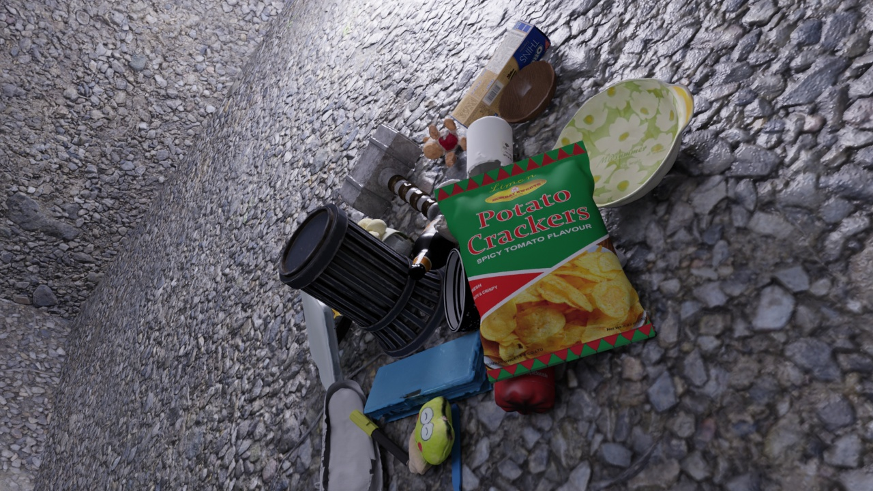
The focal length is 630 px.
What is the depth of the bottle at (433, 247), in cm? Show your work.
Opposite edges: (445, 218), (411, 277)
Physical size across the view ≈ 10.5 cm
Apparent size = √((445 − 411)² + (277 − 218)²) = 68 px
Depth = focal length × physical size ÷ apparent size = 630 × 10.5 ÷ 68 = 97.3 cm
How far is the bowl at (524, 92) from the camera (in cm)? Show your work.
Opposite edges: (550, 64), (507, 121)
Physical size across the view ≈ 11.9 cm
Apparent size = √((550 − 507)² + (121 − 64)²) = 71 px
Depth = focal length × physical size ÷ apparent size = 630 × 11.9 ÷ 71 = 105.6 cm
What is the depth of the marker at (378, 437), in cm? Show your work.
Opposite edges: (351, 412), (407, 461)
Physical size across the view ≈ 11.2 cm
Apparent size = √((407 − 351)² + (461 − 412)²) = 74 px
Depth = focal length × physical size ÷ apparent size = 630 × 11.2 ÷ 74 = 95.4 cm
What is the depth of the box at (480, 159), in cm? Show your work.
Opposite edges: (434, 191), (513, 150)
Physical size across the view ≈ 14.8 cm
Apparent size = √((513 − 434)² + (191 − 150)²) = 89 px
Depth = focal length × physical size ÷ apparent size = 630 × 14.8 ÷ 89 = 104.8 cm
